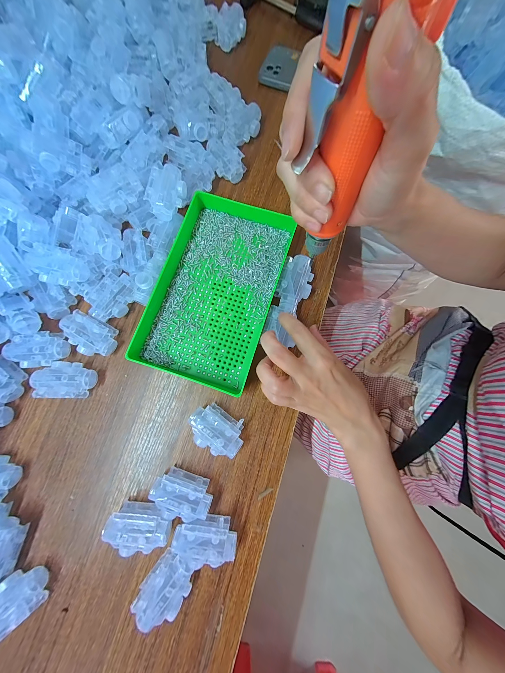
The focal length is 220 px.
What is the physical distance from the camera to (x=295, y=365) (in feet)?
0.697

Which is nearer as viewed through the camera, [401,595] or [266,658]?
[401,595]

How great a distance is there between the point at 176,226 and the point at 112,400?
0.839 ft

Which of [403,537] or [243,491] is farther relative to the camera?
[243,491]

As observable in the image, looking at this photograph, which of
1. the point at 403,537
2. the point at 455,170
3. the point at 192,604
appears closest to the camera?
the point at 403,537

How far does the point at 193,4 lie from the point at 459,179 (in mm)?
525

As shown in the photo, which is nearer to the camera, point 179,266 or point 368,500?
point 368,500

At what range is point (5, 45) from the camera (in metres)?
0.283

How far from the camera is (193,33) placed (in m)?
0.369

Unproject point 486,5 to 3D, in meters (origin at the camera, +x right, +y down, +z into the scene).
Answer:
(0.327, -0.462, 0.309)

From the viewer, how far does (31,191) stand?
291 mm

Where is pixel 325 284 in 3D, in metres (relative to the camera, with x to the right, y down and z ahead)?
(0.105, -0.075, 0.320)

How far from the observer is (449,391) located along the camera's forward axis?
0.956 feet

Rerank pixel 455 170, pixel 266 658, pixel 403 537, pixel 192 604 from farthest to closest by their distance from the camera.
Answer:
pixel 266 658 > pixel 455 170 > pixel 192 604 > pixel 403 537

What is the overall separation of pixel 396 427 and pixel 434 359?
11.1cm

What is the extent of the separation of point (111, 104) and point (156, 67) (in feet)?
0.397

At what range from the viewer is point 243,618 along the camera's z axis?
0.248m

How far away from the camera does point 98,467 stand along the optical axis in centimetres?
28.0

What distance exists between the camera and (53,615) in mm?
248

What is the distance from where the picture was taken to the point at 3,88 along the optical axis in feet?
0.922

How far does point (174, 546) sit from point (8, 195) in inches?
17.53

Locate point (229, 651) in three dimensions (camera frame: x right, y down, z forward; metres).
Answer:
(-0.026, 0.348, 0.246)

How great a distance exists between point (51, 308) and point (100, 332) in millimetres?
75
